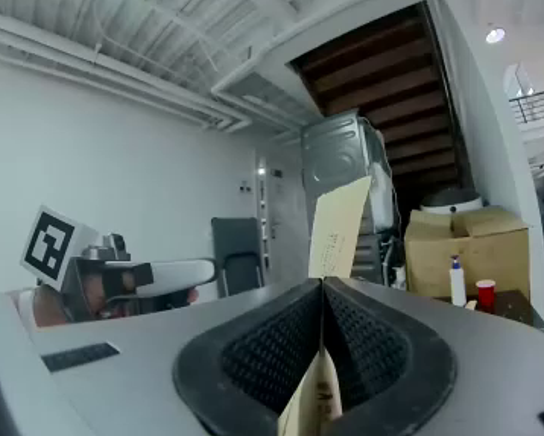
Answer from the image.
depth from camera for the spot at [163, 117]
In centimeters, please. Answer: ~236.2cm
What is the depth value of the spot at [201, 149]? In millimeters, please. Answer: ~2670mm
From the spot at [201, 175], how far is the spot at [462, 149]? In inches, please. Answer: ~119.0in
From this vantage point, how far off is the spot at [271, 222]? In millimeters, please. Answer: ~3300mm
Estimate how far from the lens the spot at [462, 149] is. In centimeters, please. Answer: ~190.9cm
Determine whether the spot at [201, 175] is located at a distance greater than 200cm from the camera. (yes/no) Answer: yes
